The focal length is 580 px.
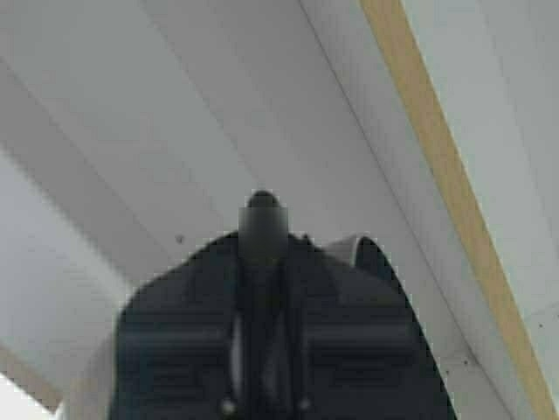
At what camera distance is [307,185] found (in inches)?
27.32

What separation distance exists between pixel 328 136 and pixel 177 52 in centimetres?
19.1

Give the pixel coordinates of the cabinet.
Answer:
(437, 175)

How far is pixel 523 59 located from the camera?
650mm

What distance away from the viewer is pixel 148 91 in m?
0.59

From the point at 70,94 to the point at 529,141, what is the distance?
53.2 cm

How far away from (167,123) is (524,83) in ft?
1.33

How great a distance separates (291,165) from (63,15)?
284 mm

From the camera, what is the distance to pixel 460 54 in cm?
63.8

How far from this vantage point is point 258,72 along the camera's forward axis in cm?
61.0

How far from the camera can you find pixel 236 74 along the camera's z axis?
607 mm

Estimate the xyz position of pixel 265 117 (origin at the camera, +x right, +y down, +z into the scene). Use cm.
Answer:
(-1.8, -11.9, 63.9)

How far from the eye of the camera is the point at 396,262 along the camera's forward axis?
76.2cm

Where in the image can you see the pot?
(362, 249)

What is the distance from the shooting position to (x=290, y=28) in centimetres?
58.9

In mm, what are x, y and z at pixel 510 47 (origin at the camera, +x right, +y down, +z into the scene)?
(253, -196, 640)
